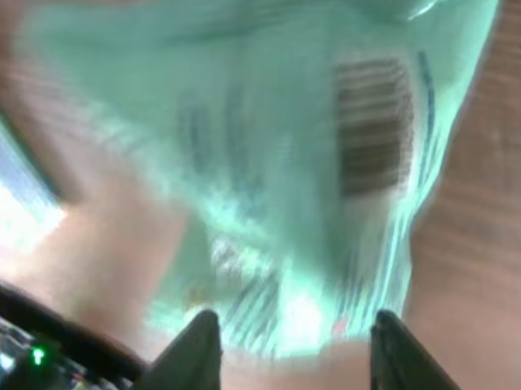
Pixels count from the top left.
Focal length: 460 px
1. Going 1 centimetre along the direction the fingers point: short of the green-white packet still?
yep
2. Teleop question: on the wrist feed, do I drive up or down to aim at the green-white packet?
up
